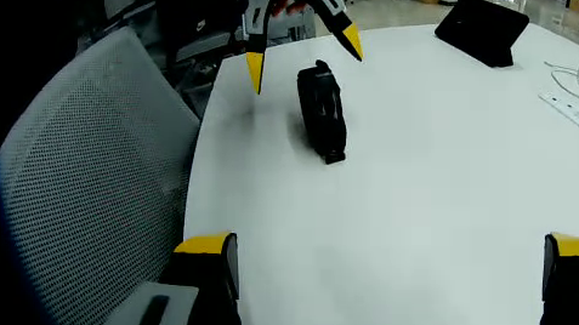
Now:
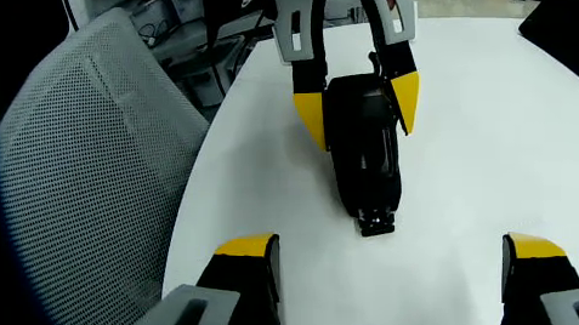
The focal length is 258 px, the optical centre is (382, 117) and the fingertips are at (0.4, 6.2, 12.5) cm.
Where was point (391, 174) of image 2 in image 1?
[339, 120]
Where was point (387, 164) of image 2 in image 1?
[336, 114]
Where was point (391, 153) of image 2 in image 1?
[338, 108]
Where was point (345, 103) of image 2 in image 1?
[309, 82]
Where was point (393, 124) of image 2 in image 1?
[338, 90]
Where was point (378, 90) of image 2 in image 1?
[327, 72]
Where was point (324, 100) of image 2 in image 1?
[298, 85]
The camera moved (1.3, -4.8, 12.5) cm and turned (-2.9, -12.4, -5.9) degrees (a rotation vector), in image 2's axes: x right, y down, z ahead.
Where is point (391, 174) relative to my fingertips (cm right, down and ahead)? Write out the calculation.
In image 1: (339, 120)
Lens distortion: small
With the camera's turn undone = (339, 120) rotated by (2.9, 12.4, 5.9) degrees = (396, 105)
Parallax in y = 105 − 174 = -69 px
Pixels from centre = 105 − 117 = -12 px
Depth = (focal length × move down − pixels from centre × move ahead) / parallax = (258 × (-4.8) − (-12) × 12.5) / (-69) = (-1238.4 − (-150)) / (-69) = -1088.4 / (-69) = 15.8 cm
Right of the camera = (x − centre x) × depth / focal length = (391 − 382) × 15.8 / 258 = 0.6 cm
Down from the camera = (y − centre y) × depth / focal length = (174 − 117) × 15.8 / 258 = 3.5 cm
Offset = (right, down, depth) − fingertips = (0.6, 3.5, 15.8) − (0.4, 6.2, 12.5) = (0.2, -2.7, 3.3) cm
Between the fingers? no
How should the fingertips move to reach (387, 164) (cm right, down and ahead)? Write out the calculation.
In image 1: (336, 114)
Lens distortion: small
With the camera's turn undone = (336, 114) rotated by (2.9, 12.4, 5.9) degrees = (393, 99)
Parallax in y = 99 − 164 = -65 px
Pixels from centre = 99 − 117 = -18 px
Depth = (focal length × move down − pixels from centre × move ahead) / parallax = (258 × (-4.8) − (-18) × 12.5) / (-65) = (-1238.4 − (-225)) / (-65) = -1013.4 / (-65) = 15.6 cm
Right of the camera = (x − centre x) × depth / focal length = (387 − 382) × 15.6 / 258 = 0.3 cm
Down from the camera = (y − centre y) × depth / focal length = (164 − 117) × 15.6 / 258 = 2.8 cm
Offset = (right, down, depth) − fingertips = (0.3, 2.8, 15.6) − (0.4, 6.2, 12.5) = (-0.1, -3.4, 3.1) cm
Between the fingers? no
